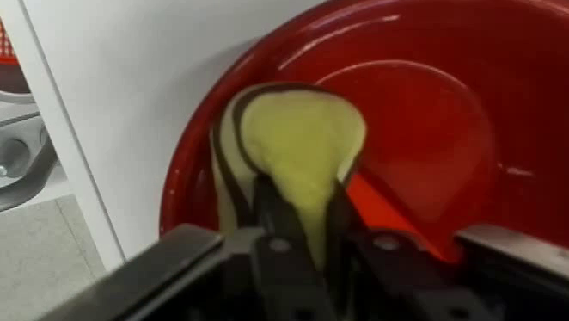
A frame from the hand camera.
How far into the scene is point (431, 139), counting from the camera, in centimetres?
Maybe 24.8 cm.
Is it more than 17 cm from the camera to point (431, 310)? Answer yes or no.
no
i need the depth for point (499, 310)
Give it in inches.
Roughly 4.8 in from the viewpoint.
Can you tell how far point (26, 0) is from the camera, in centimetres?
Looks like 21.2 cm.
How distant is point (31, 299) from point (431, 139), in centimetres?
Looks like 116.0 cm.
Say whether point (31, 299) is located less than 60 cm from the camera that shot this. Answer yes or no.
no
